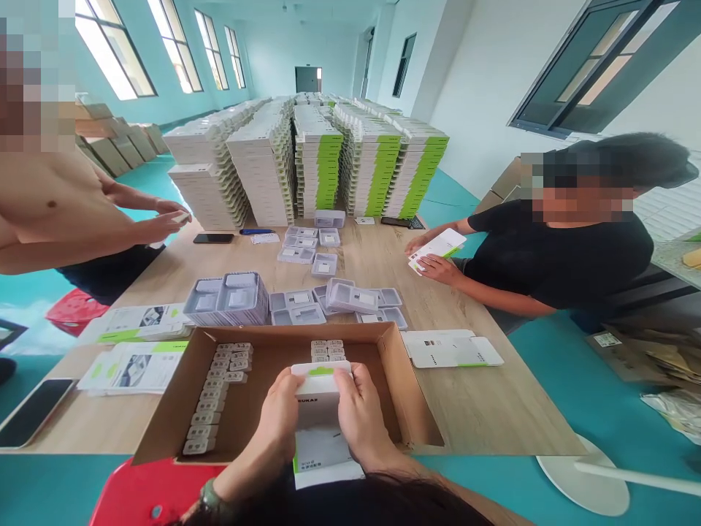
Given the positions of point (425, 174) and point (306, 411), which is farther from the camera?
point (425, 174)

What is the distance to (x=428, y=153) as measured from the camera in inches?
36.74

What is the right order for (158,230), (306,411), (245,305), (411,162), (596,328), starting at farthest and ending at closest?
(596,328) → (411,162) → (158,230) → (245,305) → (306,411)

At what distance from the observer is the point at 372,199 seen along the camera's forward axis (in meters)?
1.104

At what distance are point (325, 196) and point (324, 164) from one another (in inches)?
6.92

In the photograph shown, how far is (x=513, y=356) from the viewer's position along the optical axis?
68.5 cm

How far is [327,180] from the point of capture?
957 millimetres

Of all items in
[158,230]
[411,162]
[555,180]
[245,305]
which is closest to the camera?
[245,305]

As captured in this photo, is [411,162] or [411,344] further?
[411,162]

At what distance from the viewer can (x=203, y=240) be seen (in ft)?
3.224

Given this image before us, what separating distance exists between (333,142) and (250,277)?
0.721 m

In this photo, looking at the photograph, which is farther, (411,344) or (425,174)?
(425,174)

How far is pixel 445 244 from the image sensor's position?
0.774 meters

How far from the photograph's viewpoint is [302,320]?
2.020ft

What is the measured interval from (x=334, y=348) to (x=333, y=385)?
0.888 ft

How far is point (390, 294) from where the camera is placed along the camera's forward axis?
775 mm

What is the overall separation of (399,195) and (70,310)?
1690mm

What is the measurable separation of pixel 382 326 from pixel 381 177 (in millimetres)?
819

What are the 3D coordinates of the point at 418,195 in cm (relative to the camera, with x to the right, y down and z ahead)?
(31.3, -42.1, 110.4)

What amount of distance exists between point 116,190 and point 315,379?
102.9 centimetres

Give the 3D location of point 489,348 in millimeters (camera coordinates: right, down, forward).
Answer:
(372, 309, 679)

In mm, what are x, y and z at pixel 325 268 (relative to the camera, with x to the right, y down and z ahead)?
(-99, 25, 833)

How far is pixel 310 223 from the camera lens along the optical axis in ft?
3.450
